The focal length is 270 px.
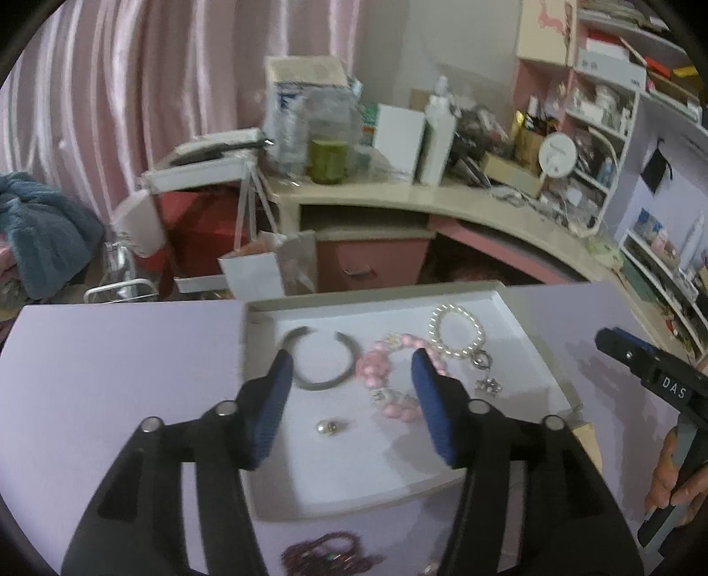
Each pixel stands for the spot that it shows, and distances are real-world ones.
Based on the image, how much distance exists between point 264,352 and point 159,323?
0.424ft

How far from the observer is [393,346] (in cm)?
24.7

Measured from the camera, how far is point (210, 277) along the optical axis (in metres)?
0.536

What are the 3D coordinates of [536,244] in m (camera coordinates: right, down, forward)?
(0.442, -0.110, 0.540)

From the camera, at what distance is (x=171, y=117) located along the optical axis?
22.03 inches

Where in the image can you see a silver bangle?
(320, 361)

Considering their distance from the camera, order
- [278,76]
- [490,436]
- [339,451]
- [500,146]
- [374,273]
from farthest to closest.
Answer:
1. [500,146]
2. [374,273]
3. [278,76]
4. [339,451]
5. [490,436]

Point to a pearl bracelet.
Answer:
(455, 331)

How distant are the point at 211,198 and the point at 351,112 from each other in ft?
1.257

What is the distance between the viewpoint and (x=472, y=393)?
21.9cm

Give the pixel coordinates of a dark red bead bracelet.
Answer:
(330,554)

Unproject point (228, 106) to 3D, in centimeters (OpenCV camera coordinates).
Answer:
(-35.4, -52.4, 58.7)

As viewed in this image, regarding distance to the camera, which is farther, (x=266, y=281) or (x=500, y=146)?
(x=500, y=146)

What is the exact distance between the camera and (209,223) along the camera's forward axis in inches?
19.91

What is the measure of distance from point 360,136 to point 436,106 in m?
0.344

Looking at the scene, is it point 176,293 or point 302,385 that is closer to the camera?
point 302,385

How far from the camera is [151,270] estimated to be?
501mm

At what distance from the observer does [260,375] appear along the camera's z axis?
207 millimetres

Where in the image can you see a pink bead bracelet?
(383, 374)

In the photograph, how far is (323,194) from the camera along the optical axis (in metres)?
0.516

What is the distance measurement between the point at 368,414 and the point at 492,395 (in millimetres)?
121

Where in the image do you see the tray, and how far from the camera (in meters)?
(325, 469), 0.163 meters

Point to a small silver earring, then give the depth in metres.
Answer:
(327, 426), 0.187 metres
